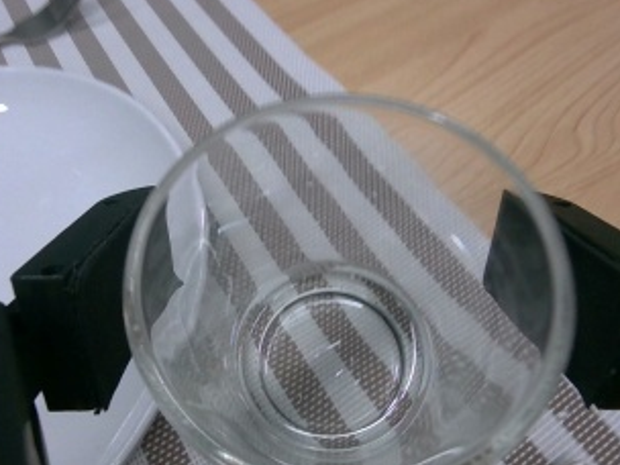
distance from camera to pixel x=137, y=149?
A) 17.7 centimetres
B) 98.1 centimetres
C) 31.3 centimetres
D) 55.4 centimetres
A) 17.7 centimetres
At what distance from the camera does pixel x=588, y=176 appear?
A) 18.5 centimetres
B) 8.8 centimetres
A) 18.5 centimetres
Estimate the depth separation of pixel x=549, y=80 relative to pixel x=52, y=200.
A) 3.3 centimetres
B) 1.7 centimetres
A) 3.3 centimetres
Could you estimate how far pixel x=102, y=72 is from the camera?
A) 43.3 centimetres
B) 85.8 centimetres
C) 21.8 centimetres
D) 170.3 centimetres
C) 21.8 centimetres
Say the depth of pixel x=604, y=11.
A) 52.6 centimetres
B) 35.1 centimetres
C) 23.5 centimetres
C) 23.5 centimetres
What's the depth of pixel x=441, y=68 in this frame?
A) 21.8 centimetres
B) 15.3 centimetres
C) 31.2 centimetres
A) 21.8 centimetres
